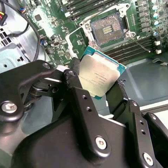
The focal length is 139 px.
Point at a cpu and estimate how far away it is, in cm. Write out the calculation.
Pixel: (99, 75)
Edge pixels: (79, 64), (113, 84)
Size in the image = sqrt((113 - 79)^2 + (84 - 64)^2) = 39 px
Real size ≈ 4.2 cm
Depth = focal length * real size / size in the image = 139 * 4.2 / 39 = 15.0 cm
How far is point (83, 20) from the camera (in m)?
0.27
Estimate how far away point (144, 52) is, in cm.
30.7
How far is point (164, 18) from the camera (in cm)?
27.0
